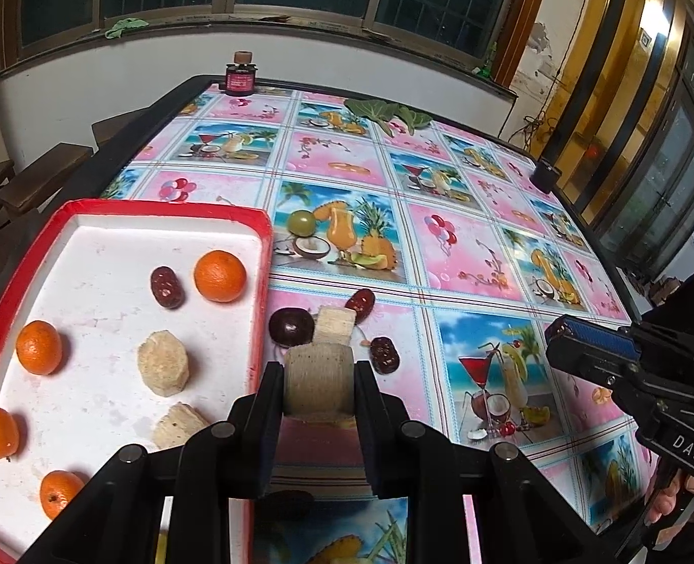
Input: Which is farther away in this picture, pixel (271, 138) or pixel (135, 203)?
Output: pixel (271, 138)
Input: Distance of pixel (283, 318) from the lens (metres)?
Output: 0.20 m
Input: Judging by depth only, is pixel (576, 221) nearer to the viewer than pixel (191, 193)? True or false?
Output: false
